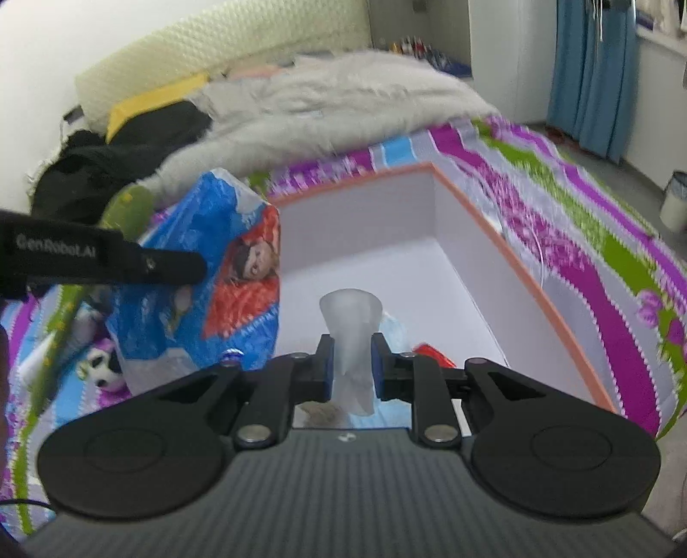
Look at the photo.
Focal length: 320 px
How much further from the lens than the bedspread at (601, 240) is the surface at (183, 86)? Reply in plain English.
Answer: My estimate is 39.3 inches.
How far off is the surface at (183, 86) from the surface at (560, 46)? Reply in plain English.
Answer: Looks like 91.4 inches.
I'd like to know which is nearer the camera: the surface at (560, 46) or the surface at (400, 200). Reply in plain English.
Answer: The surface at (400, 200) is nearer the lens.
How much distance separates the camera from the surface at (143, 38)? Reply in plain English.
Answer: 46.6 inches or so.
camera to the surface at (415, 11) distance pls
Reply in plain English.
Answer: The depth is 59.2 inches.
In this photo, does the surface at (615, 310) lie less than 20 inches from the point the shot was taken from?
Answer: Yes.
Checking: how far is the surface at (111, 190) from my camera right now? Reply in plain English.
Answer: Maybe 22.0 inches.
